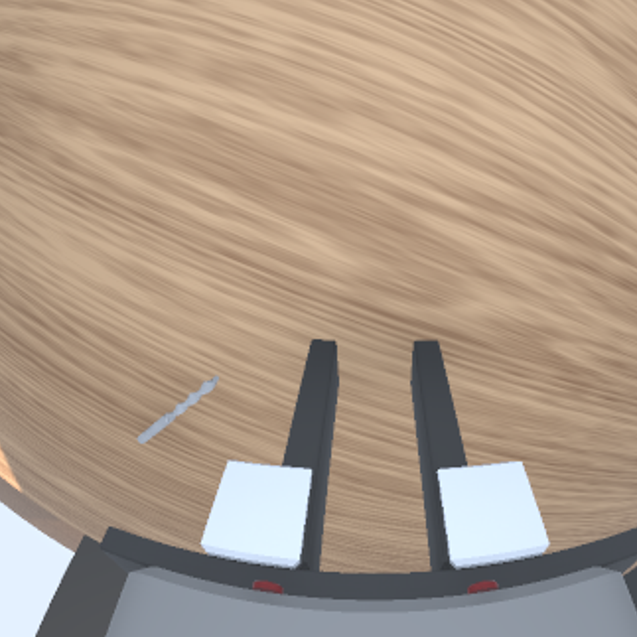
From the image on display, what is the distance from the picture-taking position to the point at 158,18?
79 millimetres

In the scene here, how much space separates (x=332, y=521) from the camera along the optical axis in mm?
181

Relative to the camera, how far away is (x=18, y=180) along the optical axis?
0.111m

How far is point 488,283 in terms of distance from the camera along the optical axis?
0.105 m

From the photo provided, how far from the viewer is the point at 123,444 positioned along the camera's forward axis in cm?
17.5

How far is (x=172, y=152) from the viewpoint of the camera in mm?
99

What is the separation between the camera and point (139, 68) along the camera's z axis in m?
0.087

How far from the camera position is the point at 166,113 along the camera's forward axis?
0.305 ft

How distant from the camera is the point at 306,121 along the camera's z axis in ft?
0.294
